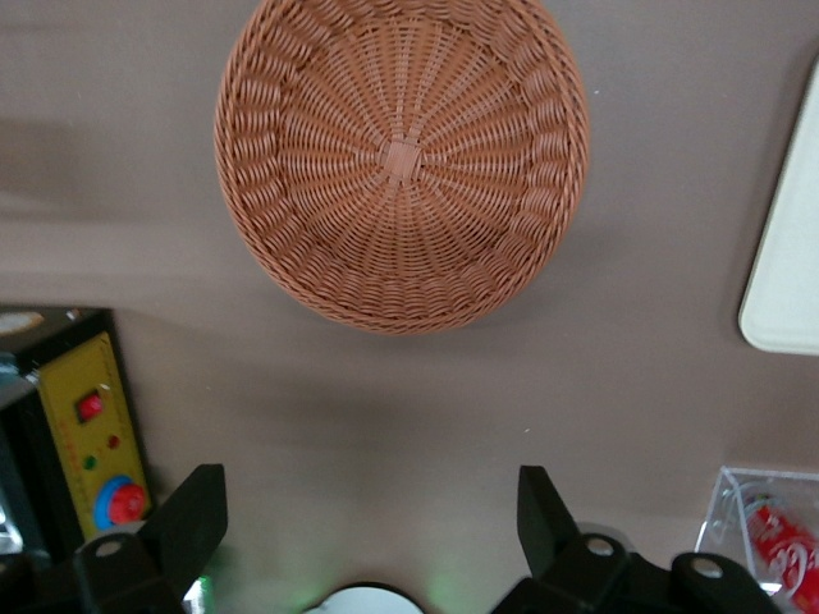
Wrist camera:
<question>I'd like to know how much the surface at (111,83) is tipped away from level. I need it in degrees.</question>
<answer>0</answer>
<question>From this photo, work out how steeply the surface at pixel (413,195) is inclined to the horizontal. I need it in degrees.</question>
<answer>2</answer>
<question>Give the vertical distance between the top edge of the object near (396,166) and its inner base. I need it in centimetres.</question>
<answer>5.0</answer>
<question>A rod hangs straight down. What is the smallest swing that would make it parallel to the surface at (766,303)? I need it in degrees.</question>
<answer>88</answer>
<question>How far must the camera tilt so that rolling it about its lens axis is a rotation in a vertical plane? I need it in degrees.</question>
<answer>69</answer>
